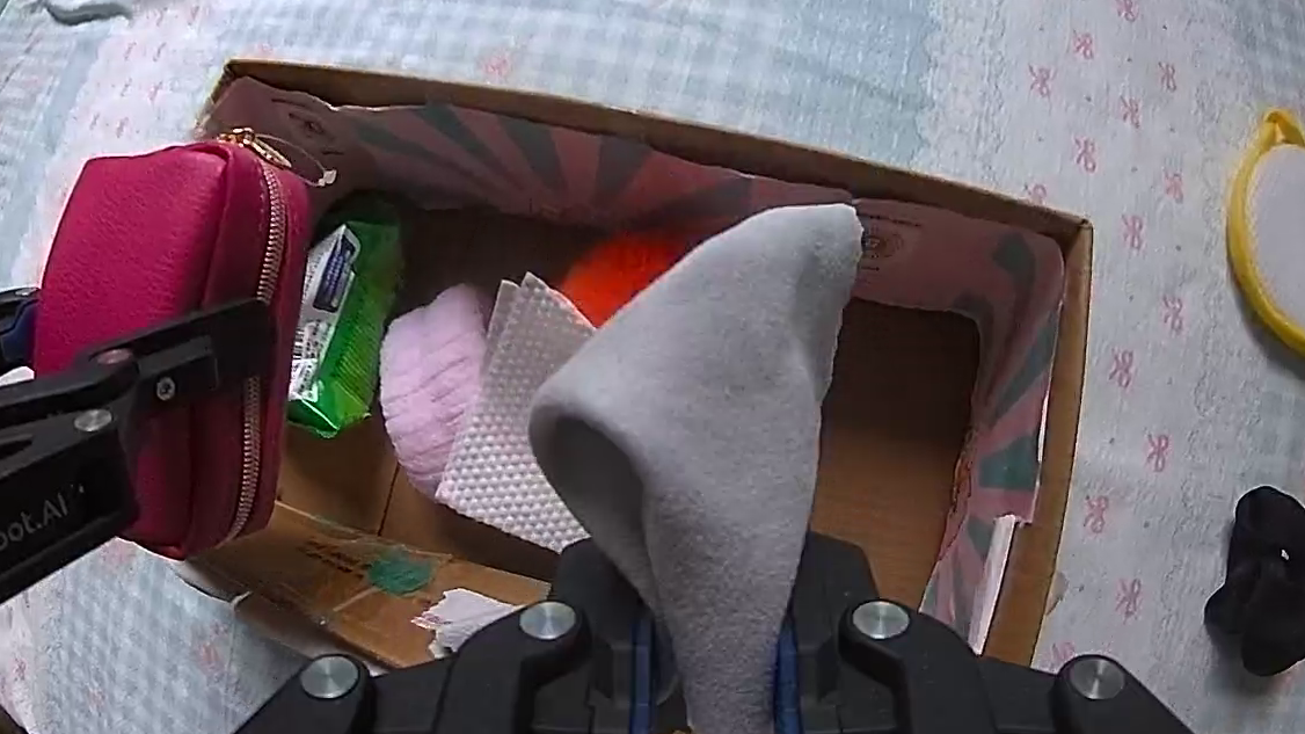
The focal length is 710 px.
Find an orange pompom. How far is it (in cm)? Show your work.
Position in the image: (622, 261)
Opposite edges: (574, 304), (660, 232)
Span in pixels = sqrt((660 - 574)^2 + (304 - 232)^2) = 112 px
True span: about 3.7 cm
Depth = focal length * true span / span in pixels = 710 * 3.7 / 112 = 23.5 cm
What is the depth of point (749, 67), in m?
0.309
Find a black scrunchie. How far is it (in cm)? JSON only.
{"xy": [1280, 586], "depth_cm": 19.0}
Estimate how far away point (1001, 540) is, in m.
0.174
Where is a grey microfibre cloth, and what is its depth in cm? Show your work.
Position in the image: (675, 434)
Opposite edges: (530, 433), (814, 486)
Span in pixels = sqrt((814 - 530)^2 + (486 - 433)^2) = 289 px
True span: about 3.6 cm
Depth = focal length * true span / span in pixels = 710 * 3.6 / 289 = 8.8 cm
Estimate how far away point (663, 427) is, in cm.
8.0
